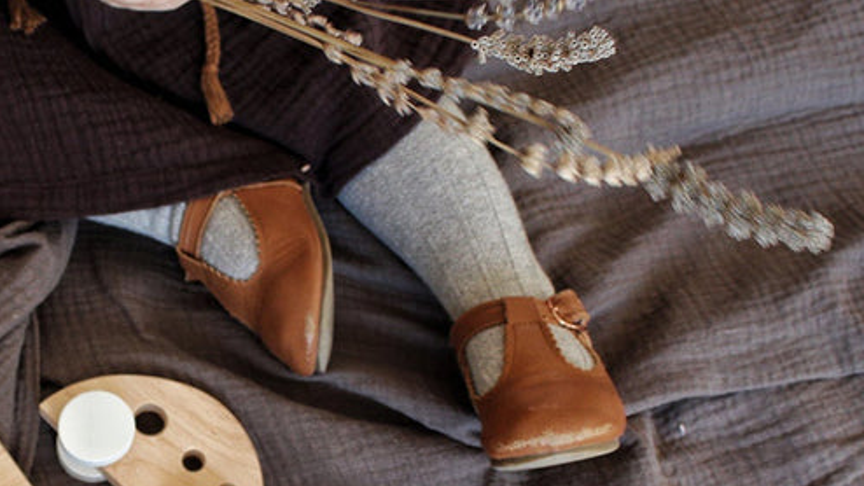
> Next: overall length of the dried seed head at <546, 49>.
In real life, the dried seed head at <546, 49> is about 59 mm long.
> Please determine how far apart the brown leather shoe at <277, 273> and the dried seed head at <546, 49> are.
Straight-line distance, the brown leather shoe at <277, 273> to the dried seed head at <546, 49>: 273 mm.
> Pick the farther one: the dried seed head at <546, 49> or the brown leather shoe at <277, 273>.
Ranking the dried seed head at <546, 49> and the brown leather shoe at <277, 273> by depth, the farther comes out as the brown leather shoe.
